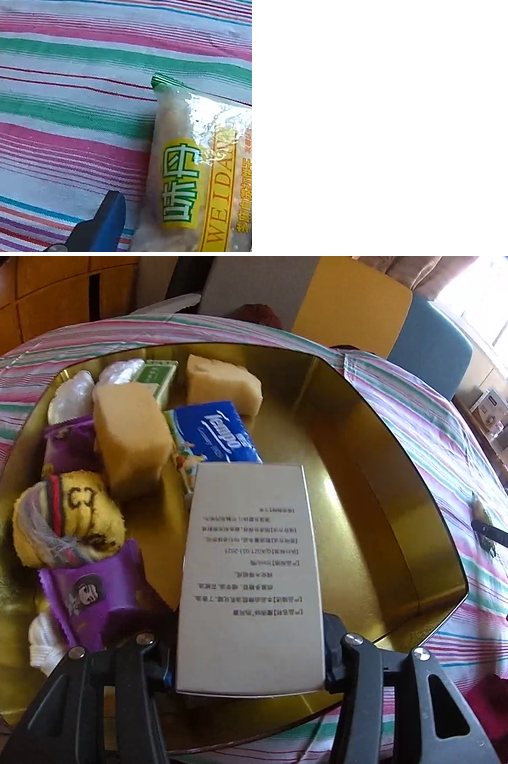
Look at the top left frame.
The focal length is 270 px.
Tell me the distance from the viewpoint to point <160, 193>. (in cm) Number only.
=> 10.5
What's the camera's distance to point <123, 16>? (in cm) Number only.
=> 17.6
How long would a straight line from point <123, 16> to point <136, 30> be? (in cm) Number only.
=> 1.8
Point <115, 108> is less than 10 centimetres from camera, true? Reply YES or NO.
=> NO
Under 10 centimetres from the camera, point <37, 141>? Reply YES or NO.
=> NO
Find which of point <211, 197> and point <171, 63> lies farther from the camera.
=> point <171, 63>
